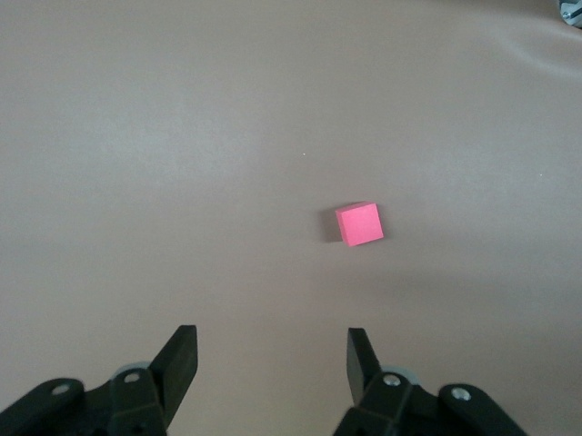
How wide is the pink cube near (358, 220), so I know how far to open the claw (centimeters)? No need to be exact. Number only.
6

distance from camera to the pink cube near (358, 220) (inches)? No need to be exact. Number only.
23

